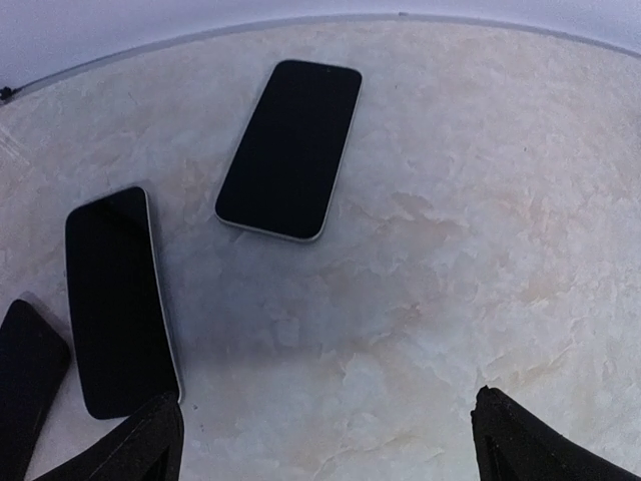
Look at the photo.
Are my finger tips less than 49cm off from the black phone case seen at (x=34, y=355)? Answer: yes
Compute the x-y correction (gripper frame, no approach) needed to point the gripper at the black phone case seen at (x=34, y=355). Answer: left 19.6cm, then down 6.0cm
